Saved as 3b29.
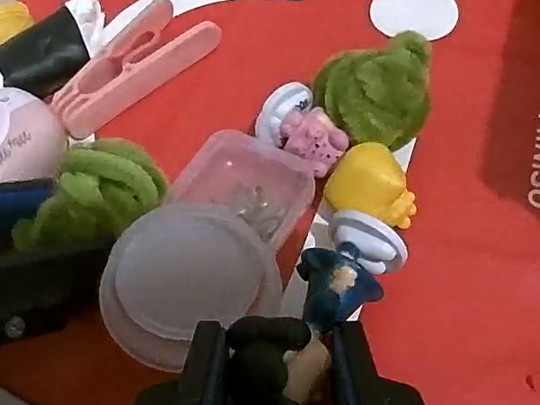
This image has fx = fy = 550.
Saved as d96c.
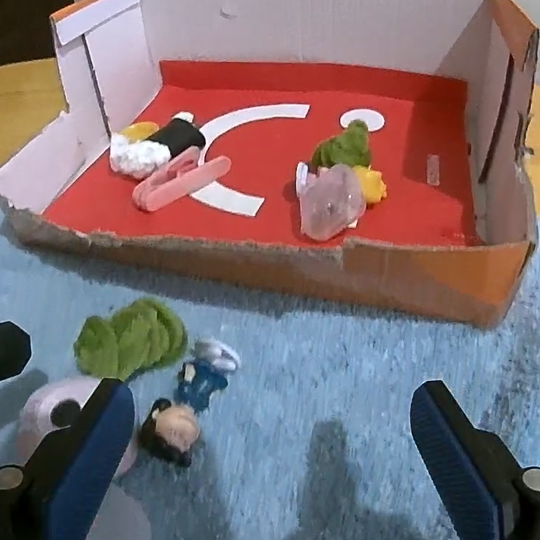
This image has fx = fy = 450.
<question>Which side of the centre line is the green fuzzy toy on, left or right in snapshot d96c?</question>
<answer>left</answer>
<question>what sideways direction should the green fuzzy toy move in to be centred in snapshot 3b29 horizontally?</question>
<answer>left</answer>
